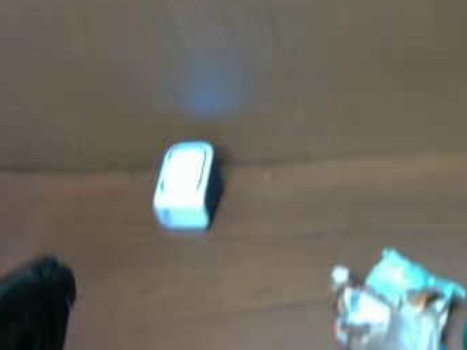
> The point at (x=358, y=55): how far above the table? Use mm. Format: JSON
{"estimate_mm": 208}
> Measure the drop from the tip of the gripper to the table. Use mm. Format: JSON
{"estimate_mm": 481}
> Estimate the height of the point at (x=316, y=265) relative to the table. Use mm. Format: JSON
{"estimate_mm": 0}
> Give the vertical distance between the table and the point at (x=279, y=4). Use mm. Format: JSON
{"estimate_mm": 308}
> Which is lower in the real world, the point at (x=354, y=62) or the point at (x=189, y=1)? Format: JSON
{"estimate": "point at (x=354, y=62)"}
